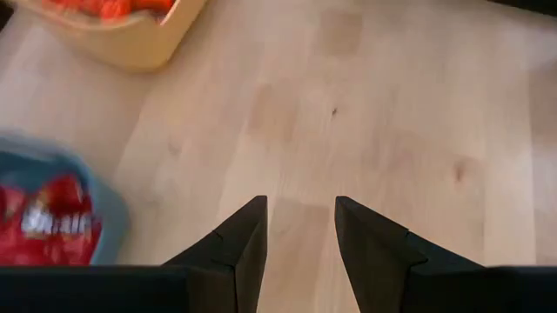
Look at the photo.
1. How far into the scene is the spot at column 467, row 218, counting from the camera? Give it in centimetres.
24.9 cm or so.
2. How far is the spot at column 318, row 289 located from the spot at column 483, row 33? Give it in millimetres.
Estimated: 324 mm.
